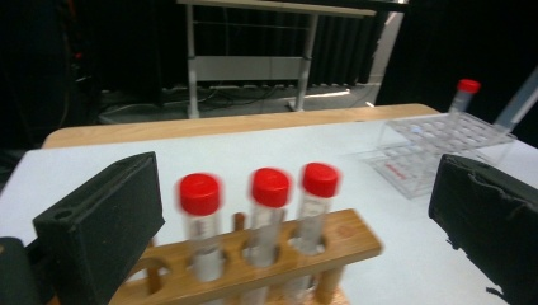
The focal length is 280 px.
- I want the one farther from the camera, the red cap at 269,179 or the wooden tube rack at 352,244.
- Of the pair the red cap at 269,179 and the wooden tube rack at 352,244, the one farther out is the wooden tube rack.
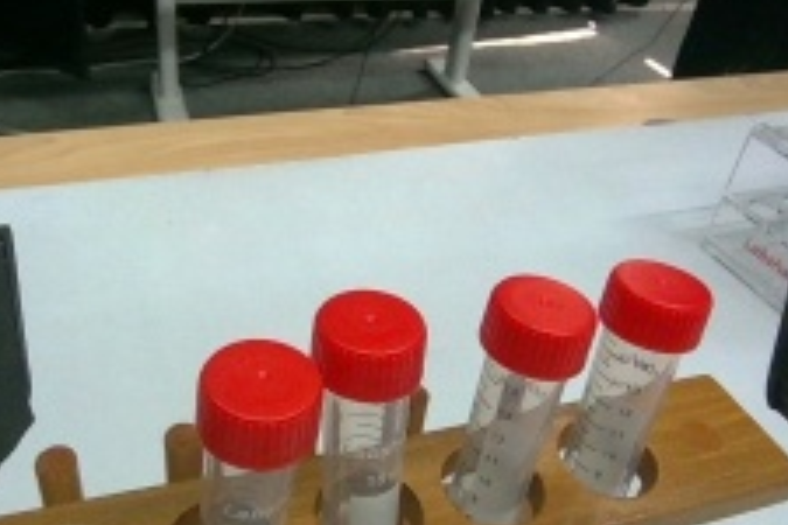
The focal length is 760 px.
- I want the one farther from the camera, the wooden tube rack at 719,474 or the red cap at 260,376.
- Of the pair the wooden tube rack at 719,474 and the red cap at 260,376, the one farther out is the wooden tube rack.
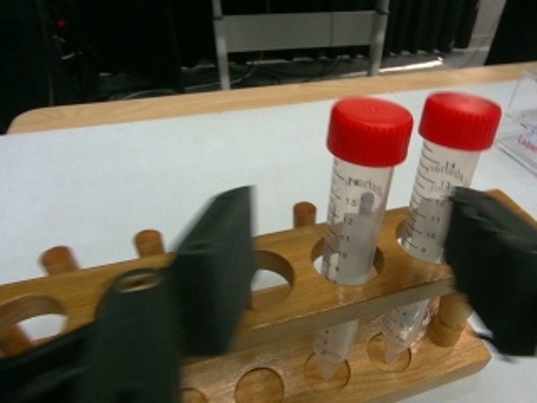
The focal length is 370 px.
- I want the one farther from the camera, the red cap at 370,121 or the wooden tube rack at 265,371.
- Of the pair the red cap at 370,121 and the wooden tube rack at 265,371, the one farther out is the wooden tube rack.
